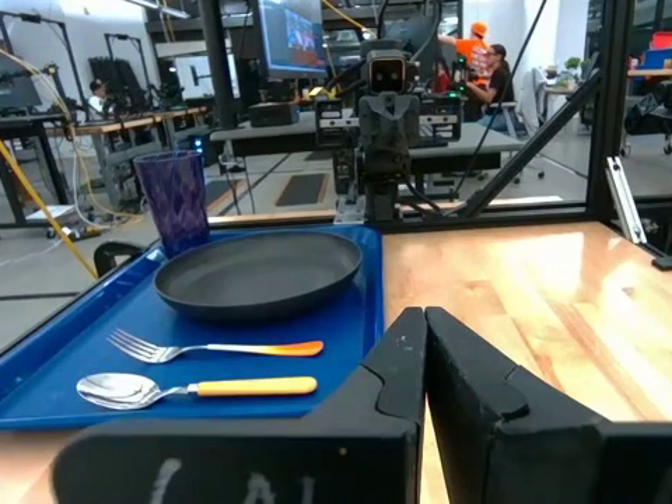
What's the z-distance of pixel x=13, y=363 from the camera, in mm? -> 447 mm
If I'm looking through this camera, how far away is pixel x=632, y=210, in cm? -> 61.3 cm
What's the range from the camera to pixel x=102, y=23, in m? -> 5.290 m
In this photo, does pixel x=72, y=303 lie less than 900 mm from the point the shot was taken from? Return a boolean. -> true
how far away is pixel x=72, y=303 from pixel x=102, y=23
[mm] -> 5837 mm
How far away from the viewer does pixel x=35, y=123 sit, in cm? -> 409.8 cm
